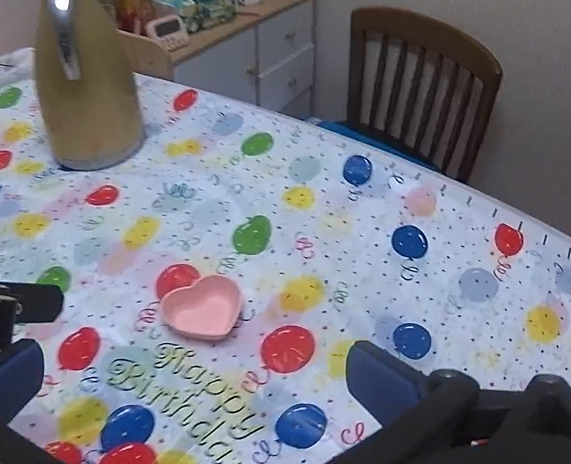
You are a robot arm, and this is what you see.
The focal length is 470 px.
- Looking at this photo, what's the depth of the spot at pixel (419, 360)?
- Roughly 15.8 inches.
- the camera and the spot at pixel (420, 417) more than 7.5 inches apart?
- Nope.
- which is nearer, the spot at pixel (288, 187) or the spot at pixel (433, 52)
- Going with the spot at pixel (288, 187).
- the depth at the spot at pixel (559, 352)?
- Roughly 16.1 inches from the viewpoint.
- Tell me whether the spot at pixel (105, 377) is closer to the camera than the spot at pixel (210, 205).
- Yep.
